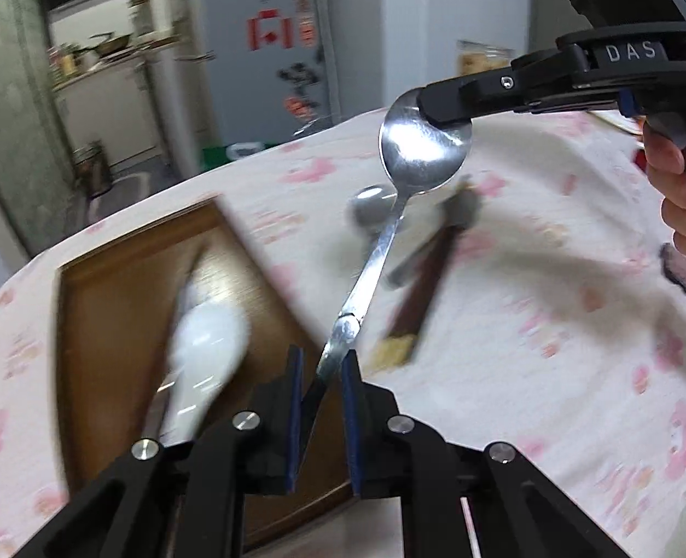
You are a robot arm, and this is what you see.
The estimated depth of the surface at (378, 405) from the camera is 8.9cm.
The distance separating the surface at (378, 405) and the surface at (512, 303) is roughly 18.9cm.
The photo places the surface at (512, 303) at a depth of 23.4cm.
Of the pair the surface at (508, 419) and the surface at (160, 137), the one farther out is the surface at (160, 137).
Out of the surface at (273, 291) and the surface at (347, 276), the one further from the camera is the surface at (347, 276).
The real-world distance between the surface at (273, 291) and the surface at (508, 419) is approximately 16.8cm.
